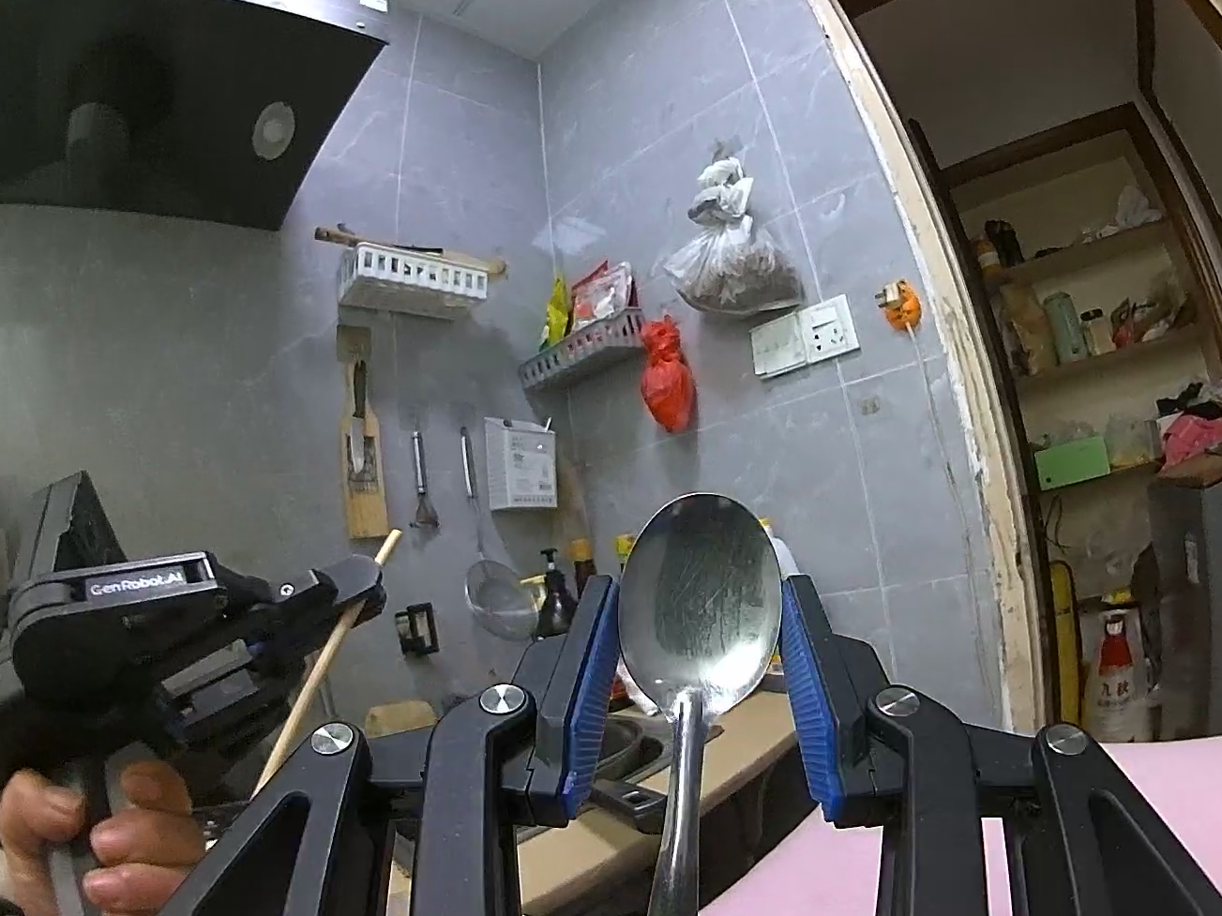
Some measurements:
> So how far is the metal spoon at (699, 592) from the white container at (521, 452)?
About 35.8 in
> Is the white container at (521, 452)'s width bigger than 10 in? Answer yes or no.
No
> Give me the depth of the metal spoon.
About 4.6 in
